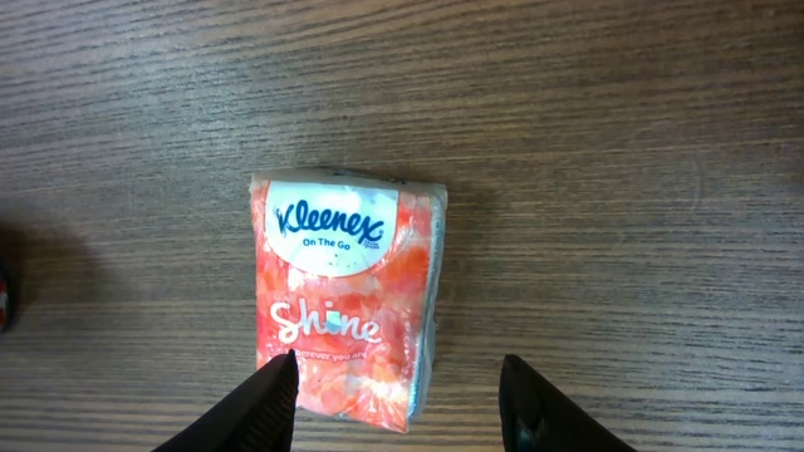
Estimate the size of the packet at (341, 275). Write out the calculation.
Physical size ≈ 7.5 cm
Opposite edges: (329, 415), (350, 173)
Size in pixels = √((350 − 329)² + (415 − 173)²) = 243 px
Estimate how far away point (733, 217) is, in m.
0.114
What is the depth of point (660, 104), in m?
0.111
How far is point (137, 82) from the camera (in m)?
0.140
